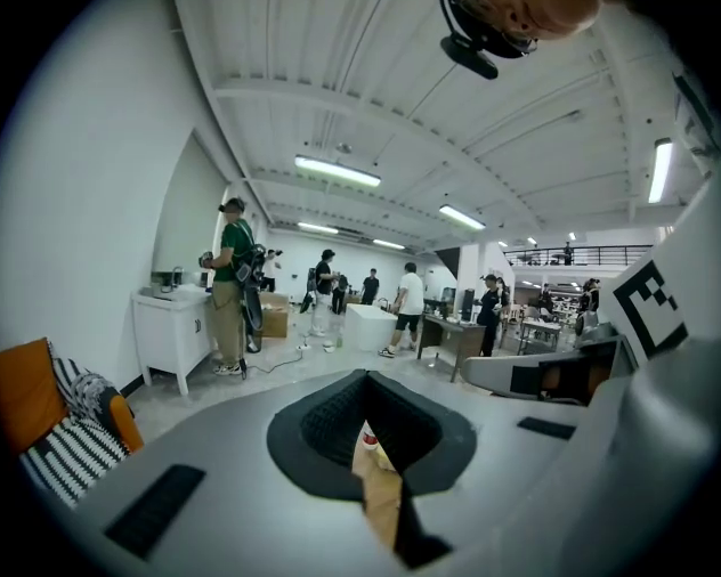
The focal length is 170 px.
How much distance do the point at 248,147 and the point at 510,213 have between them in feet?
15.392

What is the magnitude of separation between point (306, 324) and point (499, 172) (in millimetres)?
4308

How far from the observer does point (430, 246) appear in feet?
17.657

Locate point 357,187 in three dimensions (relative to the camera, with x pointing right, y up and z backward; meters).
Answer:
(-0.057, 1.887, -2.940)

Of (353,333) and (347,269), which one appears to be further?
(347,269)

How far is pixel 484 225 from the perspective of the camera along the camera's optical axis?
2.883m

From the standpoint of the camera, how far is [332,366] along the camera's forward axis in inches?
81.74

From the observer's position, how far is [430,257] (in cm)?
574.0

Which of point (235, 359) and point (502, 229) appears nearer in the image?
point (235, 359)

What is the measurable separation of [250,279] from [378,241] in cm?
428.4

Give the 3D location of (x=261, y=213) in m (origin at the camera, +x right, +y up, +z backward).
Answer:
(-2.548, 1.924, -3.893)

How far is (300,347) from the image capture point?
237.9 centimetres

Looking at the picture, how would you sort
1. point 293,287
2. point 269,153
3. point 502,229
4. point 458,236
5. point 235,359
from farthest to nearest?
point 293,287
point 458,236
point 502,229
point 269,153
point 235,359

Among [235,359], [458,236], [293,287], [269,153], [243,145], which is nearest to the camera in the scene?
[235,359]

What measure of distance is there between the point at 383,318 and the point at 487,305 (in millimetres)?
1786

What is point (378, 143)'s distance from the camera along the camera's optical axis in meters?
1.740

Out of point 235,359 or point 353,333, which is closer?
point 235,359

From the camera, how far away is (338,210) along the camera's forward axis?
4115 mm

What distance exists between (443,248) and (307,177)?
4433 millimetres

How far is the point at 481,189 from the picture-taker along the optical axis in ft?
7.222

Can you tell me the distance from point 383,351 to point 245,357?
6.562 feet

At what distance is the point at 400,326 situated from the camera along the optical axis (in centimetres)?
262.9

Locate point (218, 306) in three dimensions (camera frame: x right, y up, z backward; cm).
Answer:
(-125.9, -16.0, -127.9)
